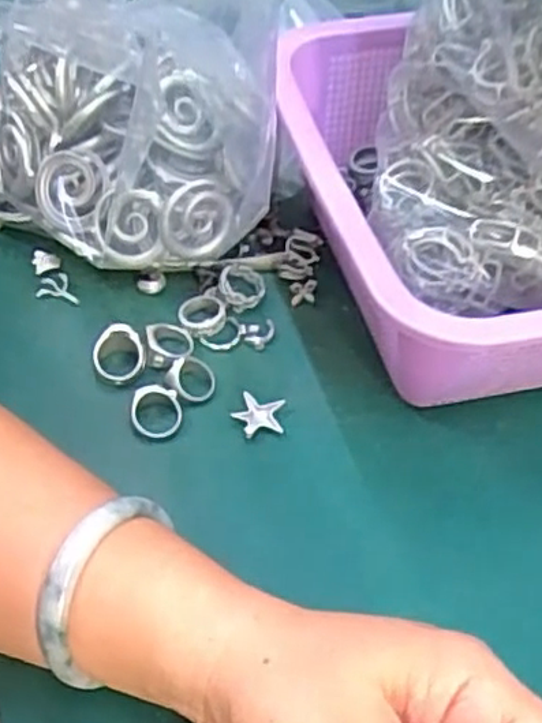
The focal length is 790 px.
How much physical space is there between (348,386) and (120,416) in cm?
11.0

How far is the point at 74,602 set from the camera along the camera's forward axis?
239 mm

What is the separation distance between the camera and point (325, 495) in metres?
0.349

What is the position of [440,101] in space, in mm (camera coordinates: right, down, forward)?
(70, -106, 376)

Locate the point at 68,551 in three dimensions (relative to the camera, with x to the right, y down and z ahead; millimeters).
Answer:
(-65, 61, 242)

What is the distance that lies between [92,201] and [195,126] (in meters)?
0.061

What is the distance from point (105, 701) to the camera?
0.272 meters

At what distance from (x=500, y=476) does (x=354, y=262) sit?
0.386 feet

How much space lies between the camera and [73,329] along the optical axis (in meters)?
0.390

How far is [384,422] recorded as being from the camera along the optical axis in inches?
14.91

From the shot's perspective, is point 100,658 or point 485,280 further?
point 485,280

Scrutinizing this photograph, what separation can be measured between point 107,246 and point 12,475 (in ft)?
0.558

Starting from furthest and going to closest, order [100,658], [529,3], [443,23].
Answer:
[443,23] > [529,3] > [100,658]

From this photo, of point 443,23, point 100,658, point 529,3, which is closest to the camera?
point 100,658

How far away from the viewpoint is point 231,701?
0.208m

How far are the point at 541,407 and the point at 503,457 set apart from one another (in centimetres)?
3.8

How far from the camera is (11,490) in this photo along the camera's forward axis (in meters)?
0.258

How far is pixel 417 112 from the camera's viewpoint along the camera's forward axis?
390 mm

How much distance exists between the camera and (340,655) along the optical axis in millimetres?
208

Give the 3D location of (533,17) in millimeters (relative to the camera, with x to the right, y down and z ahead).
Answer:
(90, -118, 322)

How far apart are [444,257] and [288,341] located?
88 mm
